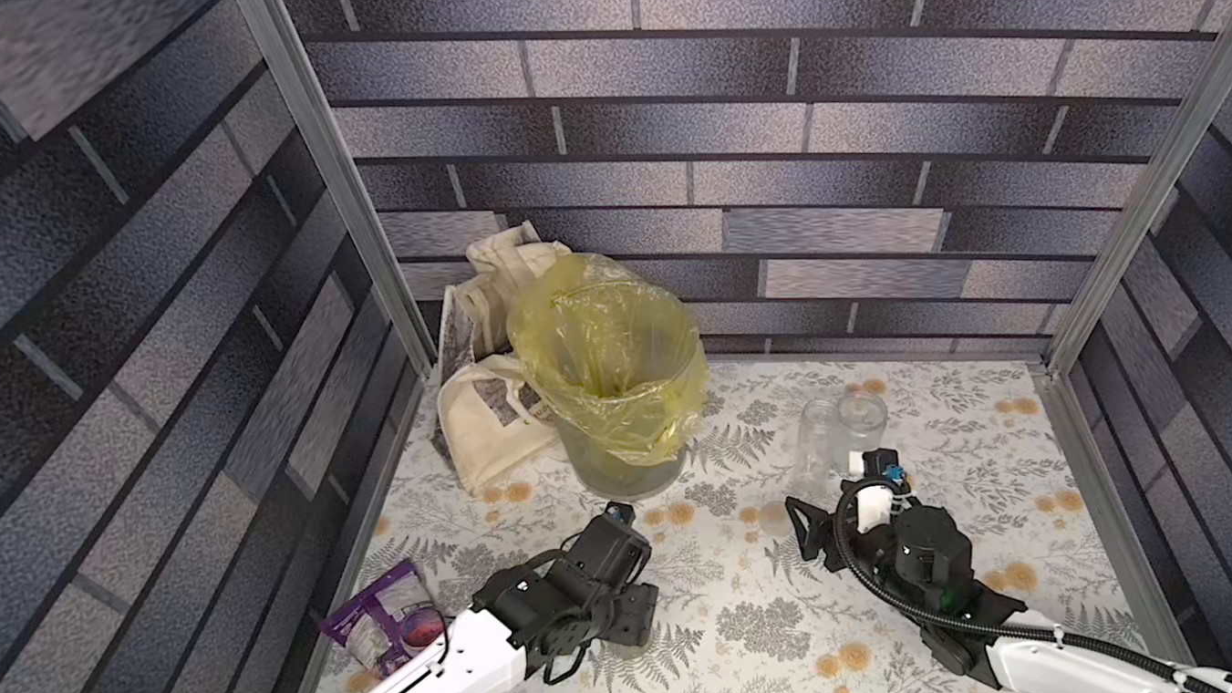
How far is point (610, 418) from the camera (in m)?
0.82
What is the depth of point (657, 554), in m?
0.98
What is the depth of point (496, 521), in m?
1.02
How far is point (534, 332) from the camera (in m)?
0.84
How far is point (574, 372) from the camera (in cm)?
99.5
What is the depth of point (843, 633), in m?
0.91
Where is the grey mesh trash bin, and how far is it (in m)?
(599, 470), 1.031 m
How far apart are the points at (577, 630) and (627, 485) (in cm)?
47.9
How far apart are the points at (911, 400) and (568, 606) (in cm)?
80.2
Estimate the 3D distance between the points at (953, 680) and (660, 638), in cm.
39.0
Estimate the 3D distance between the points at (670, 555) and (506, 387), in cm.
33.8
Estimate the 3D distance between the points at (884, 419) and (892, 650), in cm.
32.5
